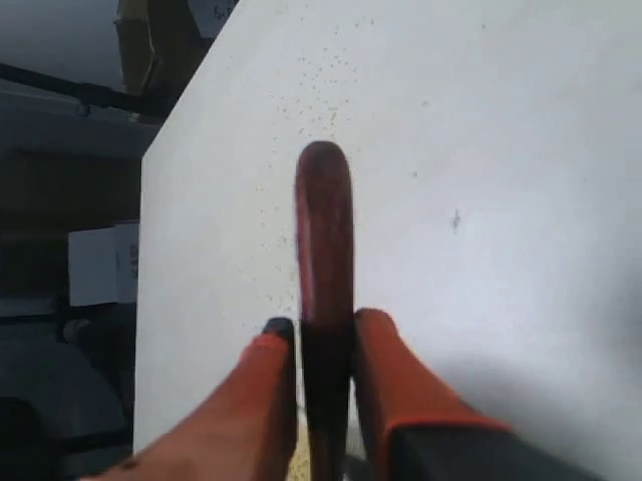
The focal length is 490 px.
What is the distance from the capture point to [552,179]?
144 millimetres

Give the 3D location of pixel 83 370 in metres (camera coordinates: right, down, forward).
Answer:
(-0.637, 0.406, 1.346)

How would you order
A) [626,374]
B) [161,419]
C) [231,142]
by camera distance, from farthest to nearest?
[161,419], [231,142], [626,374]

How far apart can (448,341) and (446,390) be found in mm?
91

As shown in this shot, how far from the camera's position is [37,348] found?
1.337 meters

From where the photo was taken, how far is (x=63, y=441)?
104.9cm

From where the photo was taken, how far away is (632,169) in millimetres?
125

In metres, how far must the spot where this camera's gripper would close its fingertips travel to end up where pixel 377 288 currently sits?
0.090

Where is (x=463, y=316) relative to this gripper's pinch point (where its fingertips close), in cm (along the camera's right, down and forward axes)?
(4.7, -0.1, 4.6)

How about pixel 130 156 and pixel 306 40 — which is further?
pixel 130 156

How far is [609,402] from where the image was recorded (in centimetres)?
12.5

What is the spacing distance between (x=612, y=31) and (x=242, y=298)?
25.3 cm

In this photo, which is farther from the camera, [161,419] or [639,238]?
[161,419]

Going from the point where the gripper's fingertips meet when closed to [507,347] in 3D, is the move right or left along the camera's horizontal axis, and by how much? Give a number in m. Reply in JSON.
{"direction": "right", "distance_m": 0.055}

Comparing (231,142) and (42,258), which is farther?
(42,258)

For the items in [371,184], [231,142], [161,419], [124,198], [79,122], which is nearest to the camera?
[371,184]

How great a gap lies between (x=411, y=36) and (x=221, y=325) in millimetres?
238

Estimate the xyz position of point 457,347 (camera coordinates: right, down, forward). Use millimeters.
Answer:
(47, 43, 168)

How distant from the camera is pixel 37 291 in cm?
168.2

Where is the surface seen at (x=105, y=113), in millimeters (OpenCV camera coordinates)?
(-530, -263, 1232)

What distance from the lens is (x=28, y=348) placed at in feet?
4.364

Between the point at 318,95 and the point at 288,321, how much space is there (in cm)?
17.4

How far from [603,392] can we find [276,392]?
0.089 meters

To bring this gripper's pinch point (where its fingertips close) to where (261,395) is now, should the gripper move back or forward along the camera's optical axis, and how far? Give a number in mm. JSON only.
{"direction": "back", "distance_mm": 37}

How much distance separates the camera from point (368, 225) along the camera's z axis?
21.6 centimetres

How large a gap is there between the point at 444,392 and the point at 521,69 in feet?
0.374

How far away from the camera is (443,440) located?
6.7cm
